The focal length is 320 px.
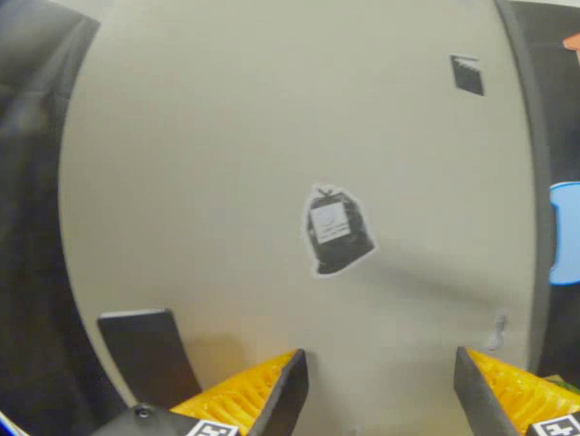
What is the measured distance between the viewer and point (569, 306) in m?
0.528

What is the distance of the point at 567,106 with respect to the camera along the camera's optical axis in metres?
0.483

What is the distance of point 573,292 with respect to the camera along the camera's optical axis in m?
0.521

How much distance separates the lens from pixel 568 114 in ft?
1.592

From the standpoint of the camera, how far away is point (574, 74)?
453 millimetres

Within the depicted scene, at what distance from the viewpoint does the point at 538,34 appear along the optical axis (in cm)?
48.8

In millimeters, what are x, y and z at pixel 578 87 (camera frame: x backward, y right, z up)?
(-455, 645, 385)

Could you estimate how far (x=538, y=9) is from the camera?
0.466 meters

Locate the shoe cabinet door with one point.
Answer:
(264, 158)

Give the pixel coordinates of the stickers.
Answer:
(338, 231)

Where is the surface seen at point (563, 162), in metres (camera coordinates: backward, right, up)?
(-0.513, 0.606, 0.159)

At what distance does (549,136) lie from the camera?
1.720 feet
